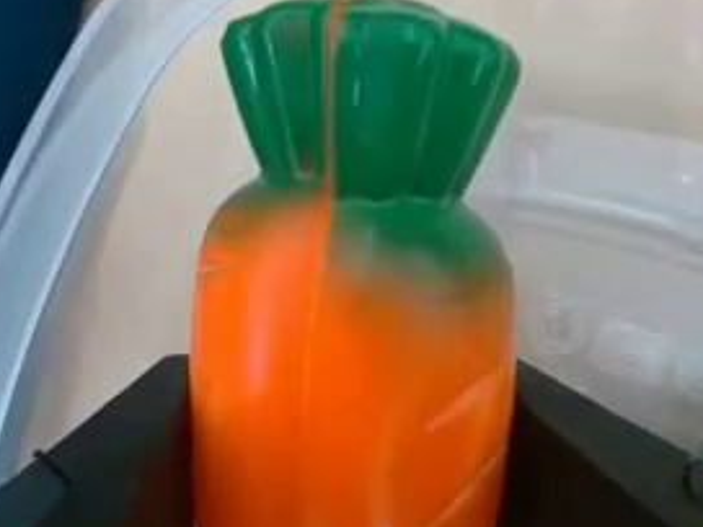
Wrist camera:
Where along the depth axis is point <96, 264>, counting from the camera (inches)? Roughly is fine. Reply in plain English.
Point <96, 264> appears at a camera distance of 6 inches.
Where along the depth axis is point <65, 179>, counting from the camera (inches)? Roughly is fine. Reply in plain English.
Point <65, 179> appears at a camera distance of 6 inches.
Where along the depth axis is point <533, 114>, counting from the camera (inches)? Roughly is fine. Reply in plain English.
Point <533, 114> appears at a camera distance of 5 inches.
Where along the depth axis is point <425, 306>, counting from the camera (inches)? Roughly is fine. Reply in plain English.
Point <425, 306> appears at a camera distance of 3 inches.
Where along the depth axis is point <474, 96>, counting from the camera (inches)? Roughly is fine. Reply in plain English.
Point <474, 96> appears at a camera distance of 3 inches.
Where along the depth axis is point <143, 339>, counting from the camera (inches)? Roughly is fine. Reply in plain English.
Point <143, 339> appears at a camera distance of 6 inches.
